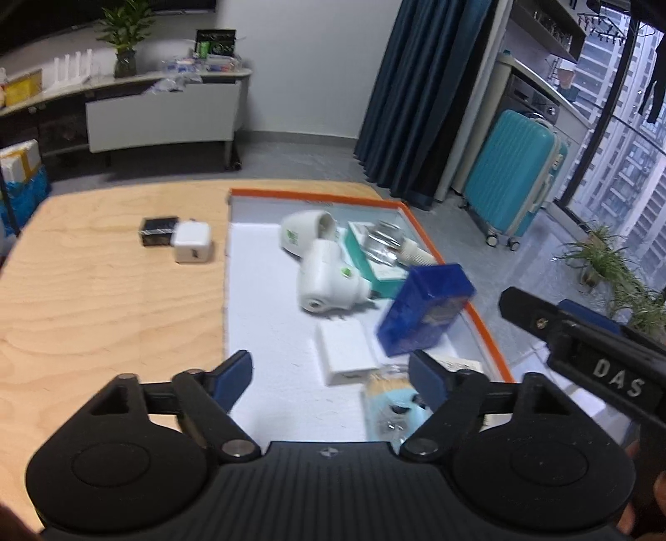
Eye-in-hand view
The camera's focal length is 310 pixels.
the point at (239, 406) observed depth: 21.0 centimetres
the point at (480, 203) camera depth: 136.9 centimetres
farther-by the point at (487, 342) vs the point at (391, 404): 6.3 centimetres
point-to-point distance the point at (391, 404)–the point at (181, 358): 16.9 centimetres
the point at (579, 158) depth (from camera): 183.8 centimetres
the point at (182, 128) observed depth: 96.9 centimetres
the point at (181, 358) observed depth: 23.1 centimetres
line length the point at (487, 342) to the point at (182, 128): 119.2 centimetres
